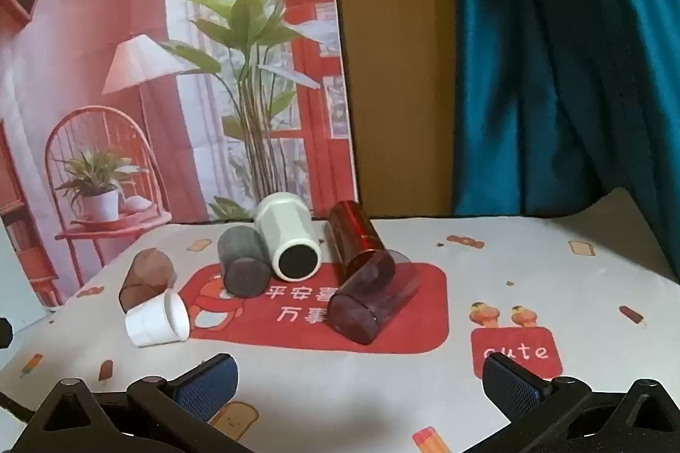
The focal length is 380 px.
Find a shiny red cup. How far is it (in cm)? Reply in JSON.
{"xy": [355, 234], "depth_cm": 50.4}
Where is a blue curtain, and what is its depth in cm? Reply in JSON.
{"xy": [555, 65], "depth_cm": 41.4}
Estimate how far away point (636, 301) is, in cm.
38.8
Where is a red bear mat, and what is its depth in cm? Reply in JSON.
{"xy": [317, 313], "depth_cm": 44.7}
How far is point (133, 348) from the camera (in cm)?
40.5
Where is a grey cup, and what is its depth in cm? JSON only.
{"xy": [243, 260], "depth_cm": 45.5}
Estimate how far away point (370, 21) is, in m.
0.615
